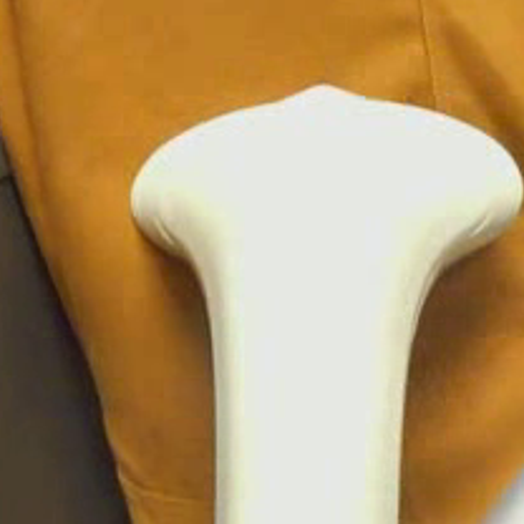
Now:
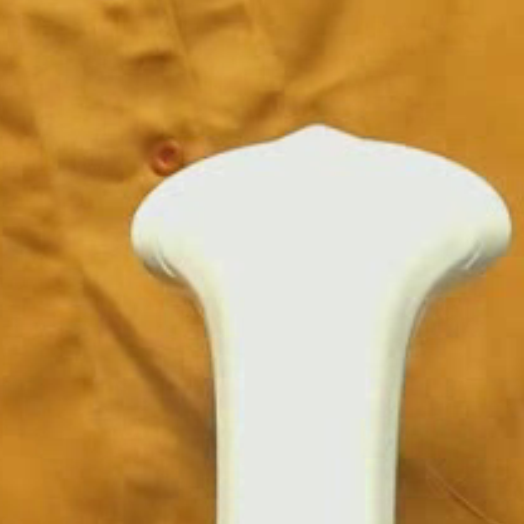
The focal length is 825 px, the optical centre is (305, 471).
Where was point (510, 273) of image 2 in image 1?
out of view
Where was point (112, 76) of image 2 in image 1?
out of view
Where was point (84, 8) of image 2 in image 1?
out of view
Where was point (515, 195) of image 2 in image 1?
out of view
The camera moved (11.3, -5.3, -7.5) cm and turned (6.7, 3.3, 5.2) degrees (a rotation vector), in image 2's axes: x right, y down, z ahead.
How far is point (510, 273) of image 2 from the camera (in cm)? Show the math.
Match in image 1: out of view, so can't triangulate
Depth ≈ 34.7 cm
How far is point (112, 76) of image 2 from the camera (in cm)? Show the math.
Match in image 1: out of view, so can't triangulate
Depth ≈ 30.9 cm
